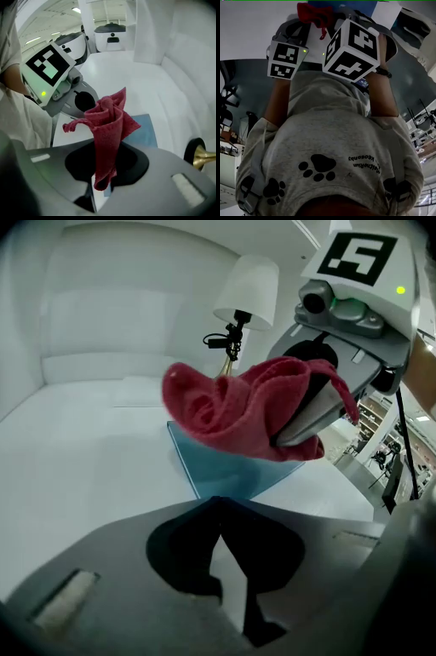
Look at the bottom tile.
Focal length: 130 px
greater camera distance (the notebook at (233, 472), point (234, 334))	point (234, 334)
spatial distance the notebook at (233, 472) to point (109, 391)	306 millimetres
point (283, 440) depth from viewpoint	92 millimetres
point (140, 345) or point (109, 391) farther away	point (140, 345)
